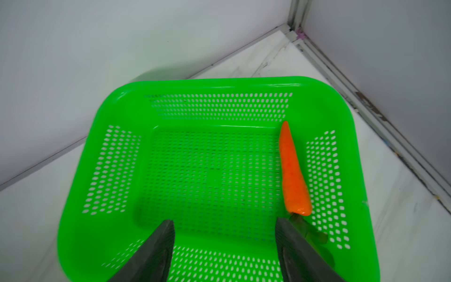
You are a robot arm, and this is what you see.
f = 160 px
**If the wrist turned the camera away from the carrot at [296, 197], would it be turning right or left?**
Left

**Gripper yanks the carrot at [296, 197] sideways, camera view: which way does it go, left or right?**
Left

